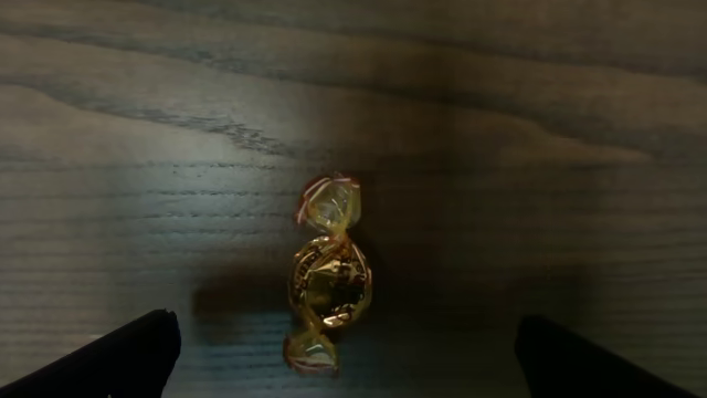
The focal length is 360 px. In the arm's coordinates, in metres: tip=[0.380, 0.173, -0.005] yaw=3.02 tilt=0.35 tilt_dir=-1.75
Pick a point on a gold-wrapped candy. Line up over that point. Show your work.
Gold-wrapped candy: at (329, 275)
Going straight down, the gripper lands at: (352, 313)
Offset right in the picture ≈ -0.006 m
Offset up in the picture ≈ 0.011 m
Picture right, in the arm's axes = (cos(yaw), sin(yaw)) = (cos(3.02), sin(3.02)) = (-0.993, 0.121)
Picture up, in the arm's axes = (-sin(yaw), cos(yaw)) = (-0.121, -0.993)
Move = offset right · picture right + offset up · picture up = -0.006 · (-0.993, 0.121) + 0.011 · (-0.121, -0.993) = (0.005, -0.012) m
New position = tip + move = (0.380, 0.173) + (0.005, -0.012) = (0.385, 0.161) m
Length of the move = √(0.005² + (-0.012)²) = 0.013 m
Lined up already (within 0.02 m)? 0.013 < 0.02, so yes
